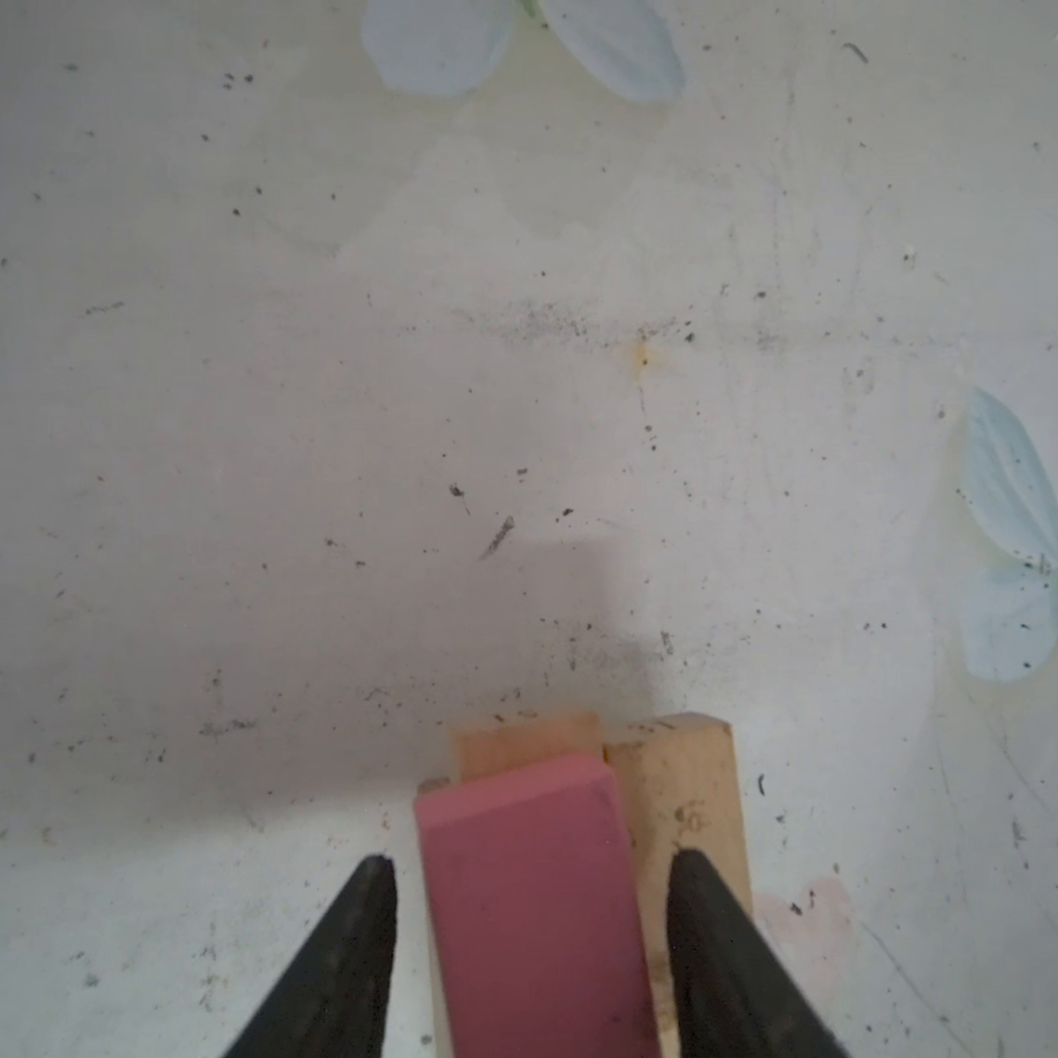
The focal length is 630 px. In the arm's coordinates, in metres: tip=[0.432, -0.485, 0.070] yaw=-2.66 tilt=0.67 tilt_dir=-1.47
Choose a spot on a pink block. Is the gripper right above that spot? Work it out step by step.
Pink block: at (524, 833)
Where the gripper would land: (531, 898)
Gap right in the picture ≈ -0.004 m
Gap up in the picture ≈ 0.011 m
Picture right, in the arm's axes = (cos(yaw), sin(yaw)) = (cos(-2.66), sin(-2.66)) = (-0.886, -0.463)
Picture up, in the arm's axes = (-sin(yaw), cos(yaw)) = (0.463, -0.886)
Move = gap right · picture right + gap up · picture up = -0.004 · (-0.886, -0.463) + 0.011 · (0.463, -0.886) = (0.009, -0.008) m
Target = tip + move = (0.432, -0.485) + (0.009, -0.008) = (0.441, -0.493) m
Distance to move = √(0.009² + (-0.008)²) = 0.012 m
Lined up (within 0.02 m)? 0.012 < 0.02, so yes
